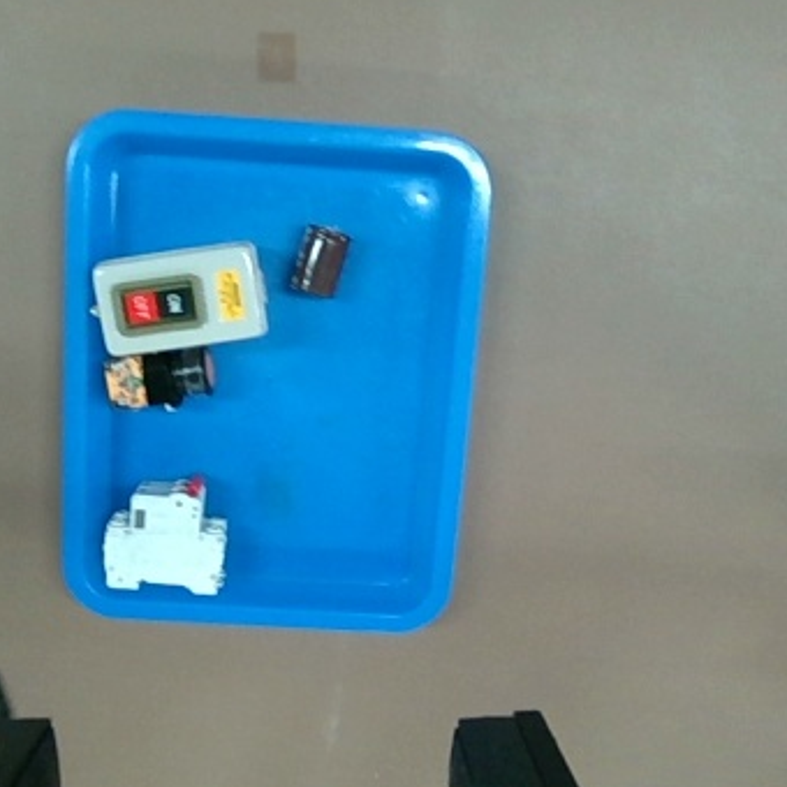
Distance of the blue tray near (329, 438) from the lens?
roughly 61.8 cm
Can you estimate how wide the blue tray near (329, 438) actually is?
roughly 26.2 cm
